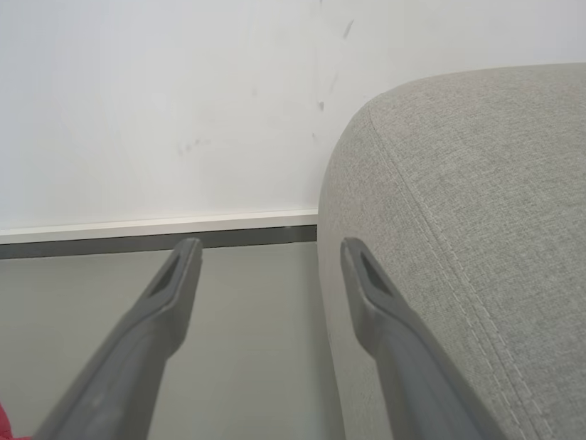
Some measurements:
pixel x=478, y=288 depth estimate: 15.5 centimeters
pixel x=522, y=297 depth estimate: 14.2 centimeters
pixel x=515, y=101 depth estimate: 24.3 centimeters
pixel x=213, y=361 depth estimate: 47.2 centimeters
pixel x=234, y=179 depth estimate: 55.0 centimeters
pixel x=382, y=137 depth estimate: 27.4 centimeters
